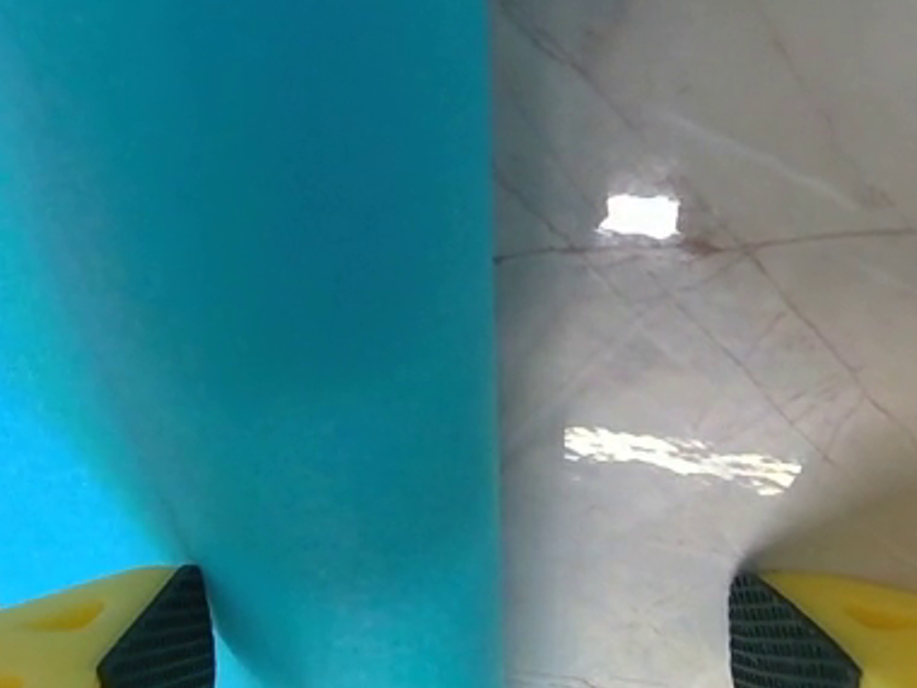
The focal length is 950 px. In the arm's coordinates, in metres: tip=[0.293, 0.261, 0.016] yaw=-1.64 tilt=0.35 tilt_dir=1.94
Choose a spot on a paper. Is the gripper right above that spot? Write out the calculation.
Paper: at (162, 153)
Spot straight below the gripper: (489, 577)
Error right in the picture ≈ -0.026 m
Error up in the picture ≈ 0.045 m
Picture right, in the arm's axes = (cos(yaw), sin(yaw)) = (cos(-1.64), sin(-1.64)) = (-0.069, -0.998)
Picture up, in the arm's axes = (-sin(yaw), cos(yaw)) = (0.998, -0.069)
Move = error right × picture right + error up × picture up = -0.026 × (-0.069, -0.998) + 0.045 × (0.998, -0.069) = (0.047, 0.023) m
New position = tip + move = (0.293, 0.261) + (0.047, 0.023) = (0.340, 0.284) m
Distance to move = √(0.047² + 0.023²) = 0.052 m
Lined up (within 0.02 m)? 0.052 ≥ 0.02, so no
